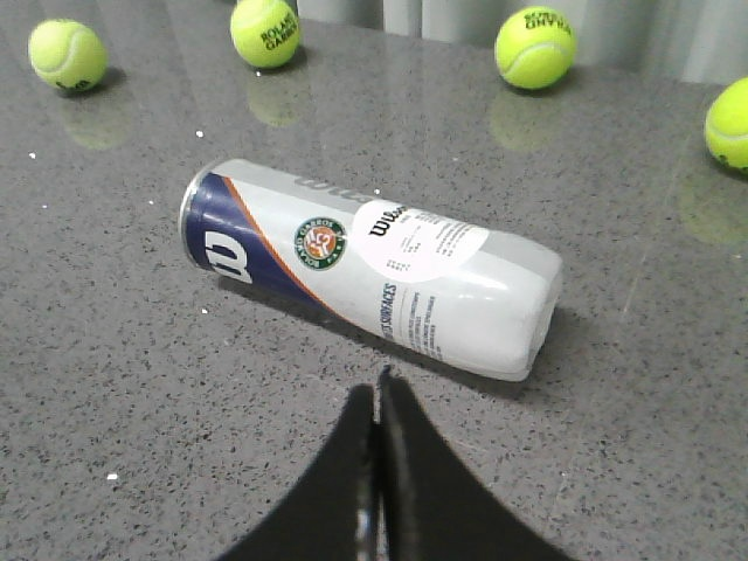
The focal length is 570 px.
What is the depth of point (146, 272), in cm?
39.2
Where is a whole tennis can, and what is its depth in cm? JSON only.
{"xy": [461, 292], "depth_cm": 27.4}
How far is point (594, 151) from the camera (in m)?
0.463
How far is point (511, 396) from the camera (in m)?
0.305
